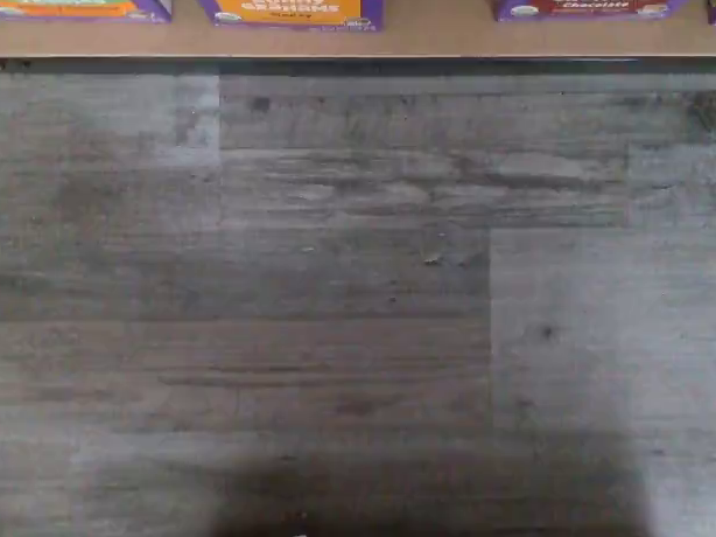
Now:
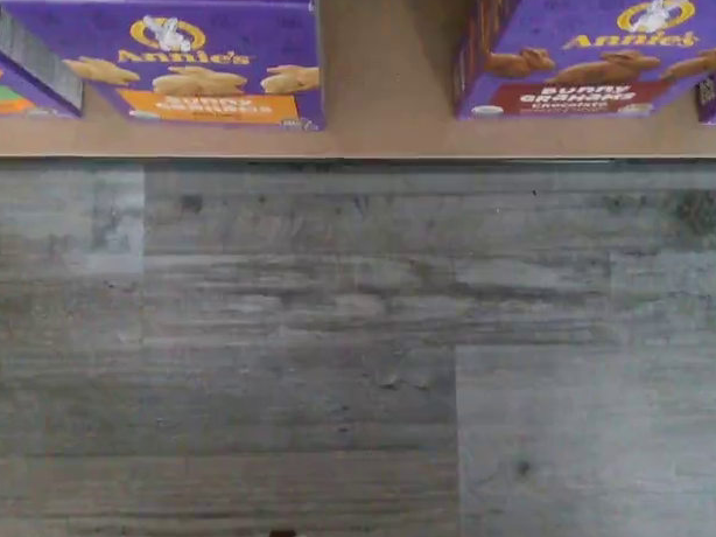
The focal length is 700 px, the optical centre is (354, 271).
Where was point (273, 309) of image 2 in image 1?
[331, 197]
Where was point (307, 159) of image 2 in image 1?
[364, 59]
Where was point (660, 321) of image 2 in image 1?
[671, 206]
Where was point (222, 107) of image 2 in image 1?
[297, 7]
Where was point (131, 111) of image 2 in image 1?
[217, 12]
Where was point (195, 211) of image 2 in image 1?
[263, 111]
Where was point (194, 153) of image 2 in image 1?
[267, 53]
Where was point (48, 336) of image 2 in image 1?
[140, 219]
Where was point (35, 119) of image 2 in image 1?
[133, 24]
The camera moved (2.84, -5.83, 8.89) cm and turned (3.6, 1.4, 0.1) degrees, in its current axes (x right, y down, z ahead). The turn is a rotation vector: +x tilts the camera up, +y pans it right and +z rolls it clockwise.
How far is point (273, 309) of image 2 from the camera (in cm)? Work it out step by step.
Same point in image 1: (331, 197)
Lens distortion: small
Without the rotation = (331, 197) rotated by (-3.6, -1.4, -0.1) degrees = (314, 241)
Parallax in y = 241 - 309 = -68 px
Pixels from centre = 241 - 271 = -30 px
Depth = (focal length * move down - pixels from centre * move ahead) / parallax = (700 * (-5.83) - (-30) * 8.89) / (-68) = (-4081 - (-266.7)) / (-68) = -3814.3 / (-68) = 56.1 cm
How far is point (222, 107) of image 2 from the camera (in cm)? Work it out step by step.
Same point in image 1: (297, 7)
Lens distortion: small
Without the rotation = (297, 7) rotated by (-3.6, -1.4, -0.1) degrees = (281, 56)
Parallax in x = 281 - 222 = 59 px
Pixels from centre = 281 - 354 = -73 px
Depth = (focal length * move right - pixels from centre * move ahead) / parallax = (700 * 2.84 - (-73) * 8.89) / 59 = (1988 - (-648.97)) / 59 = 2636.97 / 59 = 44.7 cm
